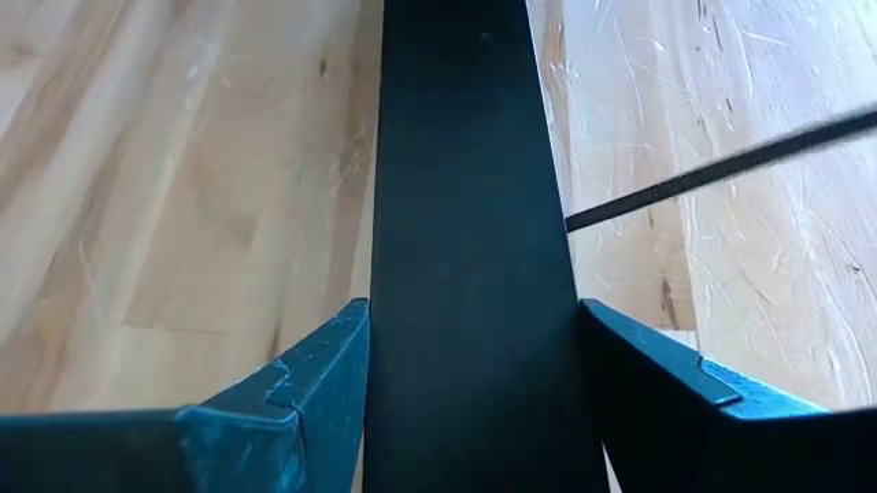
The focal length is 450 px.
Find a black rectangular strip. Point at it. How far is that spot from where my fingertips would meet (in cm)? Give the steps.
Where the fingertips would meet: at (482, 322), depth ≈ 10.9 cm
Black rectangular strip: at (480, 411), depth ≈ 8.9 cm
Ahead = object depth - fingertip depth = 8.9 - 10.9 = -2.0 cm
Right of the fingertips ≈ -0.2 cm
Down from the fingertips ≈ 1.4 cm
Distance = sqrt(ahead^2 + right^2 + down^2) = sqrt((-2.0)^2 + (-0.2)^2 + 1.4^2) = 2.4 cm
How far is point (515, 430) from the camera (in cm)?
8.7
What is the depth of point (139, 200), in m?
0.19
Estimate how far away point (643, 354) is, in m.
0.07
